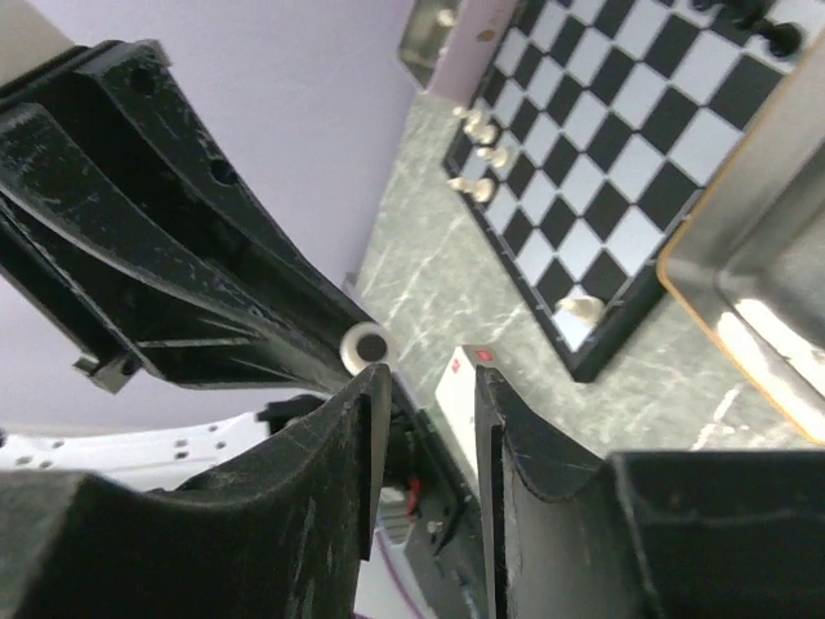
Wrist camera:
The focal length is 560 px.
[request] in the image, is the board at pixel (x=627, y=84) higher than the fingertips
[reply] Yes.
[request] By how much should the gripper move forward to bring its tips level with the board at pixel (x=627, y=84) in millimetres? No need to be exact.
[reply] Roughly 251 millimetres.
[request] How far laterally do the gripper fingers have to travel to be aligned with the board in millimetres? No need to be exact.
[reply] 114 millimetres to the right, approximately.
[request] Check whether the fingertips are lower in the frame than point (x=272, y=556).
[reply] No.
